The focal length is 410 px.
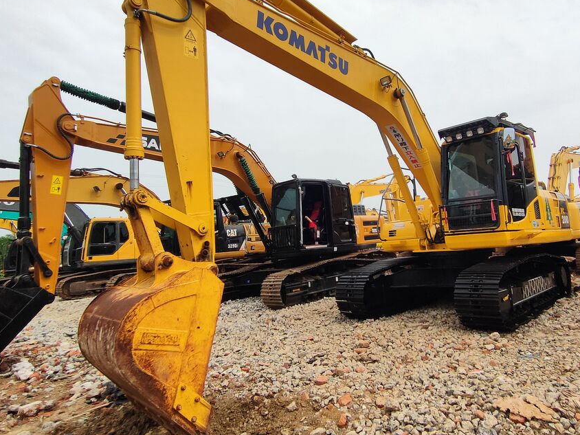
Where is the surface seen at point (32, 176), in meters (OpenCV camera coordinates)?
(-3.63, -0.61, 6.17)

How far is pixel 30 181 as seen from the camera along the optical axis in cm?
630

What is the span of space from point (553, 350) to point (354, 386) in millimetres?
2112

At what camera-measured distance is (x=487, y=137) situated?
546cm

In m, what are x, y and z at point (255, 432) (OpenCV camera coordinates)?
(-0.22, 1.49, 3.02)

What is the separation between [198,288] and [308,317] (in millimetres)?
4149

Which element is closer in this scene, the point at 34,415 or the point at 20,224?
the point at 34,415

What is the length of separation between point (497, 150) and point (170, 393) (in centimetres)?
483

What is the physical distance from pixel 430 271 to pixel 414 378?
2778mm

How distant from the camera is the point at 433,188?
5925 mm

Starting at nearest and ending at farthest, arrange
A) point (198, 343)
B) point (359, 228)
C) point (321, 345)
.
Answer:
1. point (198, 343)
2. point (321, 345)
3. point (359, 228)

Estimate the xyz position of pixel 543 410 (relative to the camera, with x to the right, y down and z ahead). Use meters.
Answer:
(1.76, 1.33, 2.79)

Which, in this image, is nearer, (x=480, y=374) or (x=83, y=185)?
(x=480, y=374)

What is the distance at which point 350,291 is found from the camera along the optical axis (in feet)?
19.5

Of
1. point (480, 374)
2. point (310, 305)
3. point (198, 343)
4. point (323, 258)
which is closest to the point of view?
point (198, 343)

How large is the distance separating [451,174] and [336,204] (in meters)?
3.99

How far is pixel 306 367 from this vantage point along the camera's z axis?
4213 millimetres

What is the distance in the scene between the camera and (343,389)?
3.57 m

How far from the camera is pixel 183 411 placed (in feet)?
8.73

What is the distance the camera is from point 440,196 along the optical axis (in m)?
5.97

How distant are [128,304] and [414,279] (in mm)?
4523

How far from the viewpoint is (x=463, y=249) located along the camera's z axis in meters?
5.47

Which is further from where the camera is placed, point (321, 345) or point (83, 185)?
point (83, 185)
